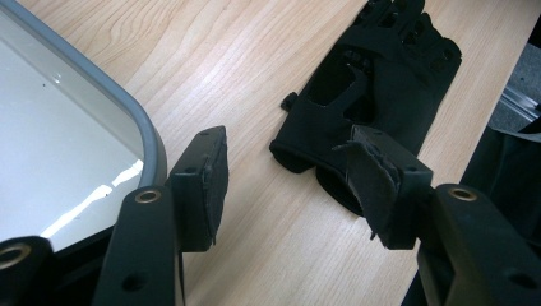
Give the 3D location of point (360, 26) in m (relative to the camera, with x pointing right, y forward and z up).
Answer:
(0.075, 0.230, 0.106)

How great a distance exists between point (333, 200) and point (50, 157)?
187mm

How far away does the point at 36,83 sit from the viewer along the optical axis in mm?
193

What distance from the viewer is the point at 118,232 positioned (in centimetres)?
6.1

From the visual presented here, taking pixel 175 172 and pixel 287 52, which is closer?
pixel 175 172

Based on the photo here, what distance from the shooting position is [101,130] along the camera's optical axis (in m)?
0.186

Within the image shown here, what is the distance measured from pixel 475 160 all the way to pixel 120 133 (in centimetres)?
29.5

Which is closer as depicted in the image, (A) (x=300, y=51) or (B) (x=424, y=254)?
(B) (x=424, y=254)

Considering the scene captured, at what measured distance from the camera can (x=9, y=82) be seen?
0.626 feet

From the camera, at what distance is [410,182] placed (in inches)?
3.00

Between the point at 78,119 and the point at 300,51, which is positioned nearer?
the point at 78,119

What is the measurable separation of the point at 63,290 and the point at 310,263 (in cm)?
14.0

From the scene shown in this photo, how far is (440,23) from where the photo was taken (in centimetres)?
25.9

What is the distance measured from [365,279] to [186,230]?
0.139 meters

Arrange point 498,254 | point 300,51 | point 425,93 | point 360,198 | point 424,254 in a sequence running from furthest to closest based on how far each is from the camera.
point 300,51 → point 425,93 → point 360,198 → point 424,254 → point 498,254

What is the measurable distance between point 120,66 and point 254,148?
11.9cm

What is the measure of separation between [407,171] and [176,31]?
213 millimetres

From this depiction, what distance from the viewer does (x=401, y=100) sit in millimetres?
202

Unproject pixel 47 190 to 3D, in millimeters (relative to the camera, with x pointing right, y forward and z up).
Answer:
(-138, 169, -23)

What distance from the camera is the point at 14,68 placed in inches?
7.67

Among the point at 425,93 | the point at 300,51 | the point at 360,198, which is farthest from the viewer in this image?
the point at 300,51

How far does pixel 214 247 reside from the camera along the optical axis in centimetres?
17.0

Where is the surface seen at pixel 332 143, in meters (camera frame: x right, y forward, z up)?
(0.040, 0.180, 0.006)
